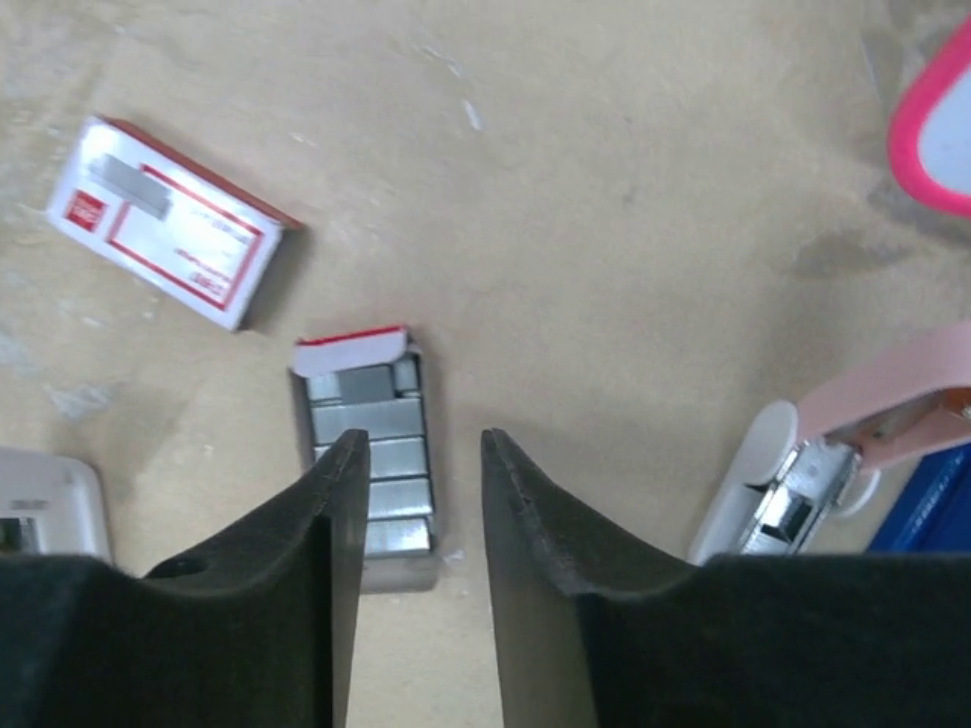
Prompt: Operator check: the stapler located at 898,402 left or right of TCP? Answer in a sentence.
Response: Measured against the claw, the stapler located at 898,402 lies right.

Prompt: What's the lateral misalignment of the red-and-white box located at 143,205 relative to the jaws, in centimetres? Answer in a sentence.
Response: The side offset from the fingertips to the red-and-white box located at 143,205 works out to 8.5 cm to the left.

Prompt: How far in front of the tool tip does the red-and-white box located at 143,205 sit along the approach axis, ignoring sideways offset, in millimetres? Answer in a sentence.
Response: Along where the gripper points, the separation between its tips and the red-and-white box located at 143,205 is 81 mm.

